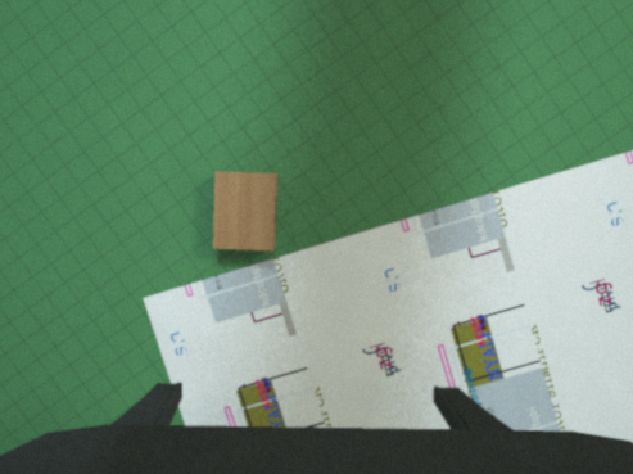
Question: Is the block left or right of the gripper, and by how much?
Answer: Left by 2.4 cm.

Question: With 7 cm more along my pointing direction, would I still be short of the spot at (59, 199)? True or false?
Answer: True.

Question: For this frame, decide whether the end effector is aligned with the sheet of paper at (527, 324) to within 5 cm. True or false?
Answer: False.

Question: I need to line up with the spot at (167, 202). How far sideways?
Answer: Left by 6.5 cm.

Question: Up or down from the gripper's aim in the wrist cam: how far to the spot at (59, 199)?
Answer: Up by 4.3 cm.

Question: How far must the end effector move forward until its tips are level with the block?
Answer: 9.6 cm.

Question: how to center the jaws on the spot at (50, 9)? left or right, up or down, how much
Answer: Left by 12.0 cm, then up by 13.5 cm.

